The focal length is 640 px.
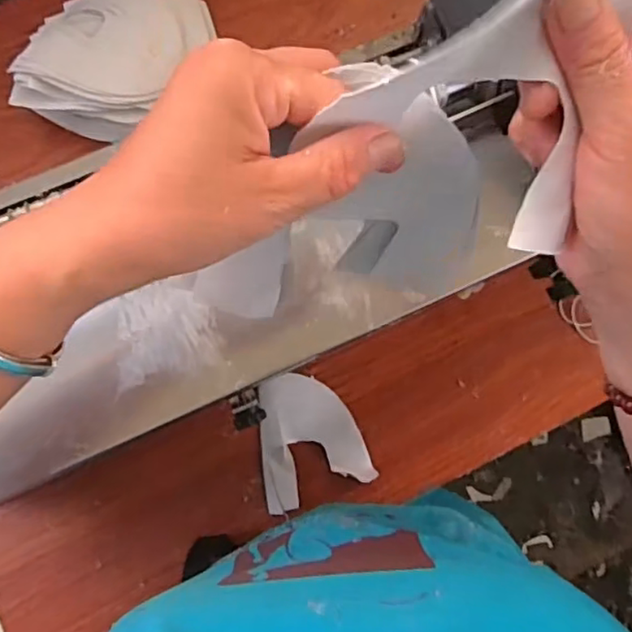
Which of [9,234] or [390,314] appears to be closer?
[9,234]

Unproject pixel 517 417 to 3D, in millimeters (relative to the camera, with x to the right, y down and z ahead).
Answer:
(195, 99, 618)

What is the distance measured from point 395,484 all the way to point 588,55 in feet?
1.46

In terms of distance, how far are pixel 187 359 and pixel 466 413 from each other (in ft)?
1.01

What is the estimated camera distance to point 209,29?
0.60 m

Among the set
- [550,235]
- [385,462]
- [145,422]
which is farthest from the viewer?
[385,462]

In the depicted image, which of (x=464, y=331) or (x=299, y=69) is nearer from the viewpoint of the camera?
(x=299, y=69)

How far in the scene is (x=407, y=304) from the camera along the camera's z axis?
0.44 m

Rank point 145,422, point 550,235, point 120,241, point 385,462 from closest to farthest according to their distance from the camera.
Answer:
point 120,241 < point 550,235 < point 145,422 < point 385,462

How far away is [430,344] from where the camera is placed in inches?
24.42

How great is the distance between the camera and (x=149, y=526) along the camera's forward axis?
570 mm

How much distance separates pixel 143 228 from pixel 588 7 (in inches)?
6.67

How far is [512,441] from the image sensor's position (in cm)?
61.3

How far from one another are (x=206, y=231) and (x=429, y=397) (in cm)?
43.6

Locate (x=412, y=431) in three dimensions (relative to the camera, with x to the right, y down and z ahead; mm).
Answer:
(91, 110, 607)

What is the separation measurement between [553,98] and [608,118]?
0.067 ft

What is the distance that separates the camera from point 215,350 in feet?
1.39

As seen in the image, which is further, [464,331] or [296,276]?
[464,331]

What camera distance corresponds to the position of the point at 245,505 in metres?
0.58

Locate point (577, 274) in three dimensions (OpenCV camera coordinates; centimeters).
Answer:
(10.9, -1.8, 26.8)

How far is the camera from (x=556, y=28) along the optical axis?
0.23m

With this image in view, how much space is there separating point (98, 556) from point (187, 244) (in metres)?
0.45

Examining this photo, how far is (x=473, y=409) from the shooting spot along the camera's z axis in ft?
2.03
